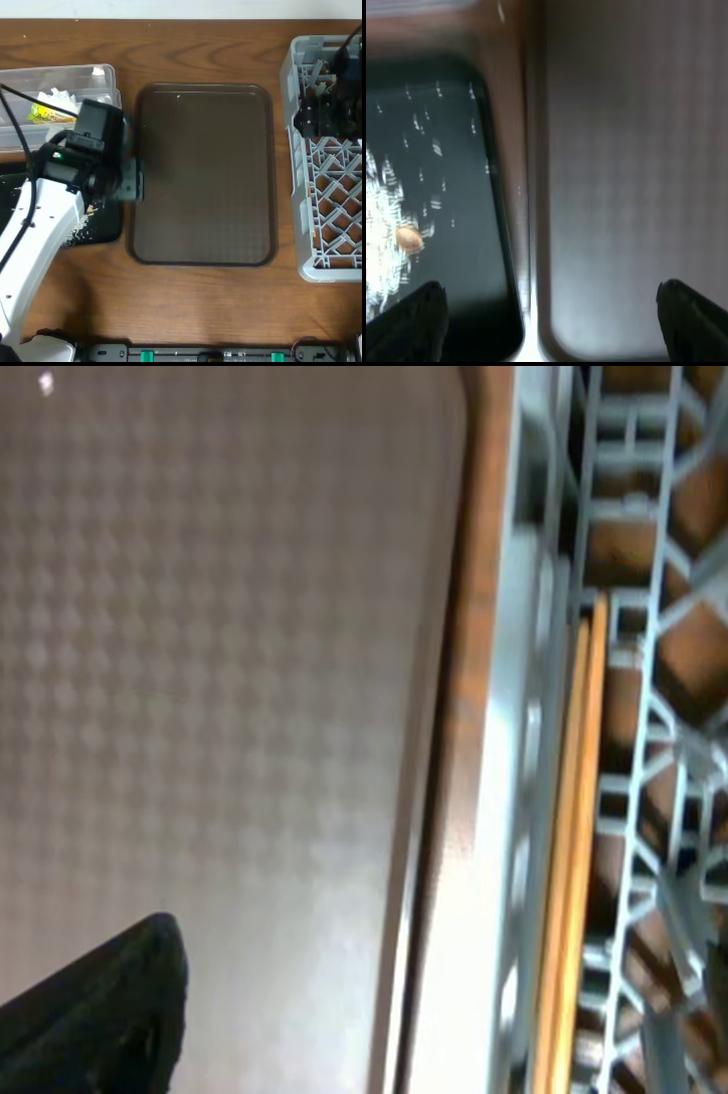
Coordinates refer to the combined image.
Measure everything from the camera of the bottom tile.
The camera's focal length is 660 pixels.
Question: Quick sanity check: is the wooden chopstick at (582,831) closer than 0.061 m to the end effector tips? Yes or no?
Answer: no

